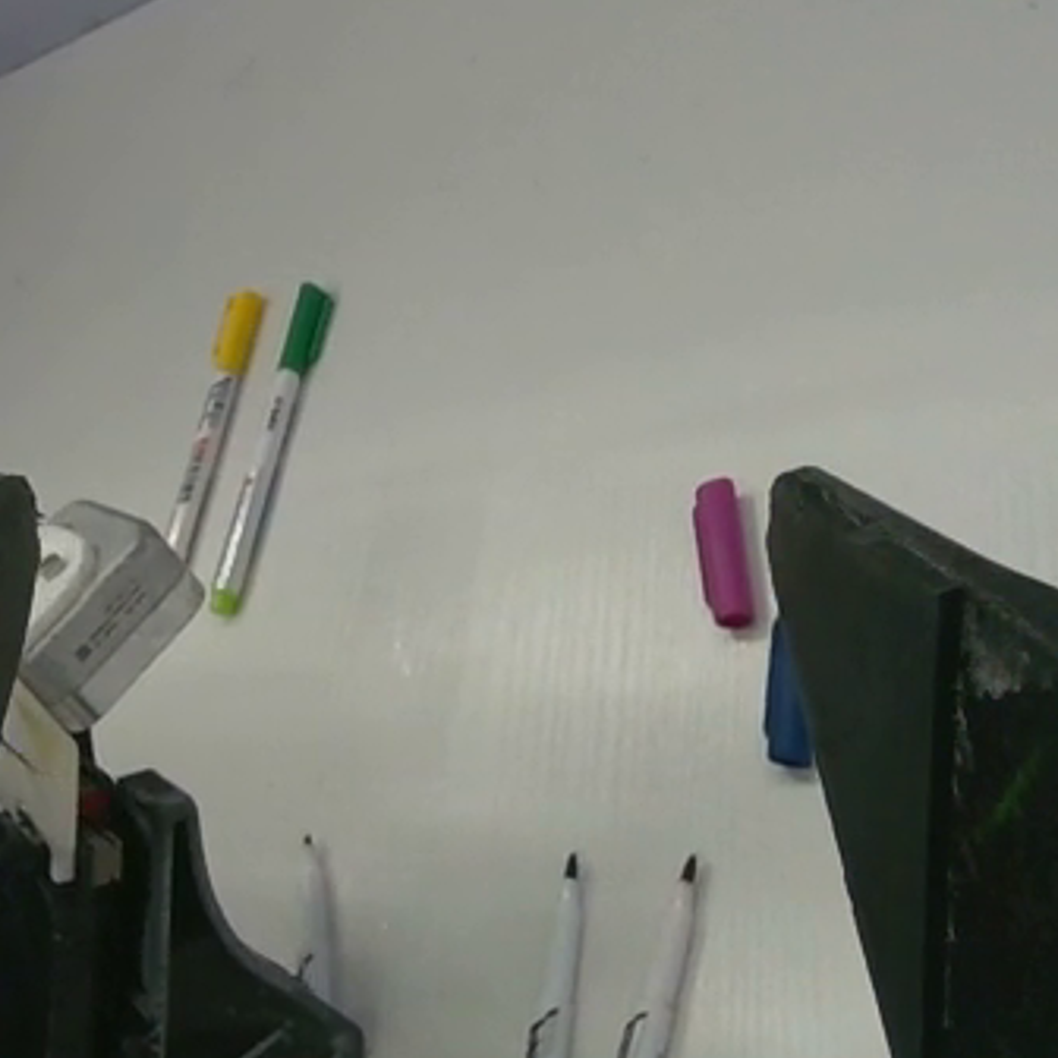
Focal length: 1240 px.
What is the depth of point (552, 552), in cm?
38.7
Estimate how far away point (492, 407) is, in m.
0.433
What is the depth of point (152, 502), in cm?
52.3
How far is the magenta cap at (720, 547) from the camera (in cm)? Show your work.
Real size ≈ 4.2 cm
Opposite edges: (711, 483), (733, 626)
Size in the image = √((733 - 711)² + (626 - 483)²) = 145 px
Distance = focal length × real size / size in the image = 1240 × 4.2 / 145 = 35.9 cm
